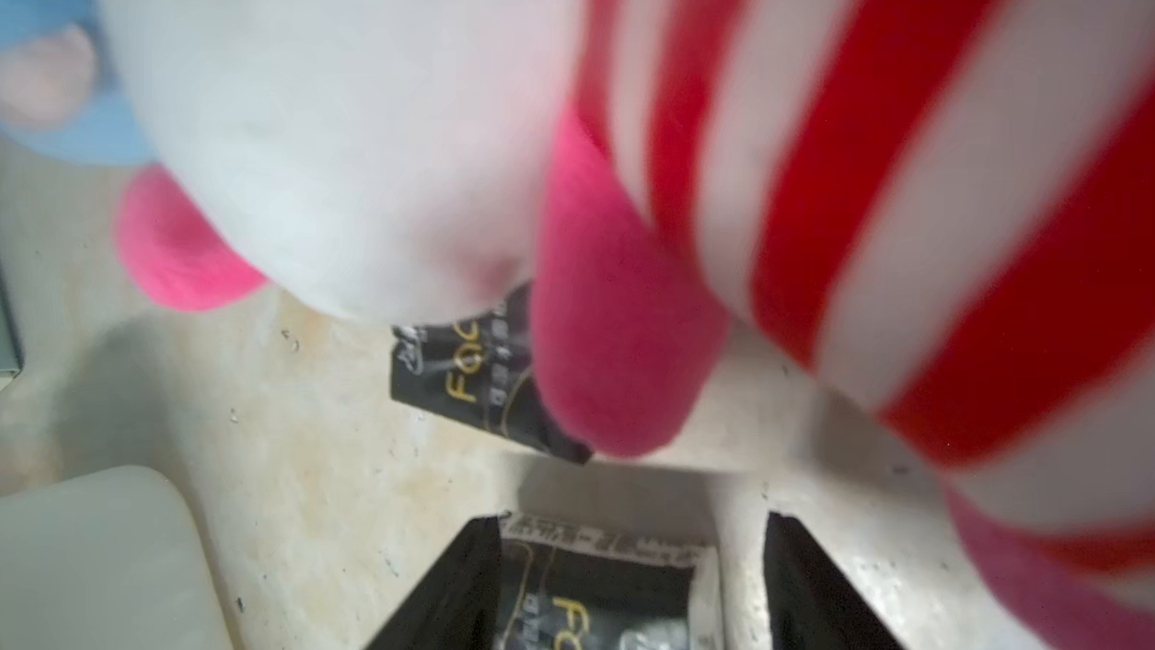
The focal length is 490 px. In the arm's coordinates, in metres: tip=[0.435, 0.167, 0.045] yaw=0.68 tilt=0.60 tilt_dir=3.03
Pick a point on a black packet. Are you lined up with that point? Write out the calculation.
Black packet: at (462, 366)
Going straight down, the gripper lands at: (667, 479)
Error right in the picture ≈ -0.045 m
Error up in the picture ≈ 0.027 m
Picture right, in the arm's axes = (cos(yaw), sin(yaw)) = (cos(0.68), sin(0.68)) = (0.778, 0.629)
Picture up, in the arm's axes = (-sin(yaw), cos(yaw)) = (-0.629, 0.778)
Move = error right · picture right + error up · picture up = -0.045 · (0.778, 0.629) + 0.027 · (-0.629, 0.778) = (-0.052, -0.007) m
Target = tip + move = (0.435, 0.167) + (-0.052, -0.007) = (0.383, 0.160) m
Distance to move = √((-0.052)² + (-0.007)²) = 0.052 m
Lined up (within 0.02 m)? 0.052 ≥ 0.02, so no
